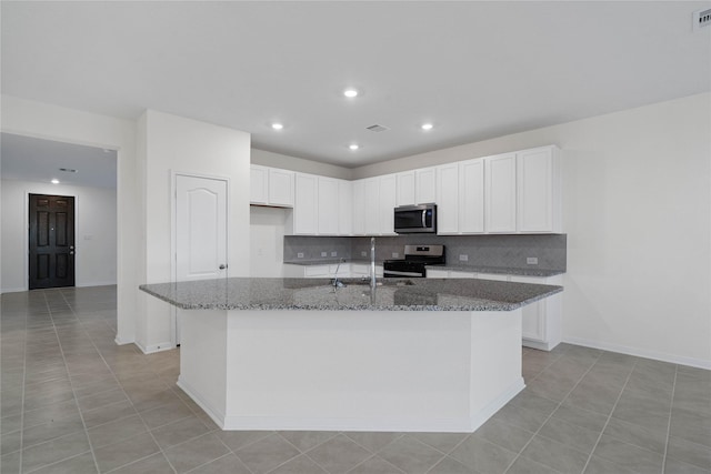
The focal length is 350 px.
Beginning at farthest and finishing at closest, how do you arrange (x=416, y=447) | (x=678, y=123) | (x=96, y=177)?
(x=96, y=177) > (x=678, y=123) > (x=416, y=447)

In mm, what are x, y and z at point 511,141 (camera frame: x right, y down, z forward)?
(2025, -1239, 4527)

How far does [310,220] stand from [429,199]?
1.90 meters

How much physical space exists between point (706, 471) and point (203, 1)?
149 inches

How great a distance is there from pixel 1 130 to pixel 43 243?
6.52 m

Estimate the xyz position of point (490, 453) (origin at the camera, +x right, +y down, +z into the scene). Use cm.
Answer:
(76, 122, 197)

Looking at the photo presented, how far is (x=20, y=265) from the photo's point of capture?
25.9ft

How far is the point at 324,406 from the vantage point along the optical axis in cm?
221

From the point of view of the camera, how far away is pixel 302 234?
18.2ft

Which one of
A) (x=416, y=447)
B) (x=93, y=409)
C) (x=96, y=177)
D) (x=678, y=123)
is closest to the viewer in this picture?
(x=416, y=447)

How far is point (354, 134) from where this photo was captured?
458 cm

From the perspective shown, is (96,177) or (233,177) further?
(96,177)

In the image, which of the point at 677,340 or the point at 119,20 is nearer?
the point at 119,20

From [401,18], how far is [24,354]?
4779 millimetres

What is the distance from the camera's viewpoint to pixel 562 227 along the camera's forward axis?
160 inches

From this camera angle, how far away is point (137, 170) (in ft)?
13.3

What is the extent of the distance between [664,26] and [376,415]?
3.13 metres

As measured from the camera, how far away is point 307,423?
2.20 metres

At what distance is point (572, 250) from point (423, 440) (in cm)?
307

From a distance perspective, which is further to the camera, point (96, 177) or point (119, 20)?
point (96, 177)

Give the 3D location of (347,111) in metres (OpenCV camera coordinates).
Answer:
(-0.09, -1.35, 3.76)

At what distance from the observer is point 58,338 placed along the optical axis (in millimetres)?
4262

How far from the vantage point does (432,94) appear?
10.9 ft
